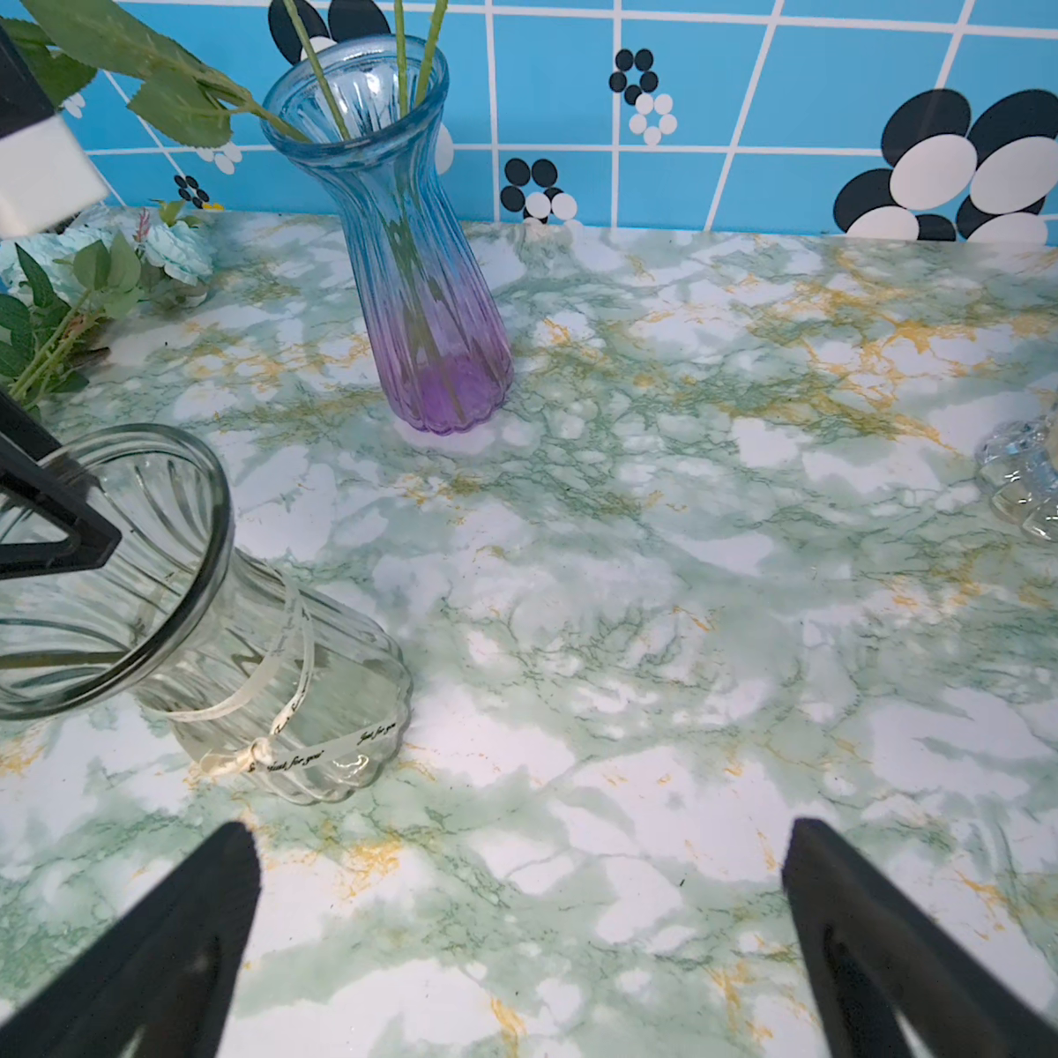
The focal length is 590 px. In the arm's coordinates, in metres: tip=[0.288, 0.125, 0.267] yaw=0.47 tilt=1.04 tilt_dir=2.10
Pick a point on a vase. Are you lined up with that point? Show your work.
Vase: at (434, 321)
Going straight down, the gripper lands at: (563, 904)
Error right in the image ≈ -0.065 m
Error up in the image ≈ 0.300 m
Image right, in the arm's axes = (cos(yaw), sin(yaw)) = (cos(0.47), sin(0.47)) = (0.892, 0.453)
Image up, in the arm's axes = (-sin(yaw), cos(yaw)) = (-0.453, 0.892)
Move = error right × image right + error up × image up = -0.065 × (0.892, 0.453) + 0.300 × (-0.453, 0.892) = (-0.194, 0.238) m
Target = tip + move = (0.288, 0.125) + (-0.194, 0.238) = (0.094, 0.363) m
Distance to move = √((-0.194)² + 0.238²) = 0.307 m
Lined up (within 0.02 m)? 0.307 ≥ 0.02, so no
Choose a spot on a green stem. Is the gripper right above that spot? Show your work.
Green stem: at (434, 49)
Going straight down, the gripper lands at: (563, 904)
Error right in the image ≈ -0.040 m
Error up in the image ≈ 0.329 m
Image right, in the arm's axes = (cos(yaw), sin(yaw)) = (cos(0.47), sin(0.47)) = (0.892, 0.453)
Image up, in the arm's axes = (-sin(yaw), cos(yaw)) = (-0.453, 0.892)
Move = error right × image right + error up × image up = -0.040 × (0.892, 0.453) + 0.329 × (-0.453, 0.892) = (-0.185, 0.275) m
Target = tip + move = (0.288, 0.125) + (-0.185, 0.275) = (0.103, 0.400) m
Distance to move = √((-0.185)² + 0.275²) = 0.331 m
Lined up (within 0.02 m)? 0.331 ≥ 0.02, so no
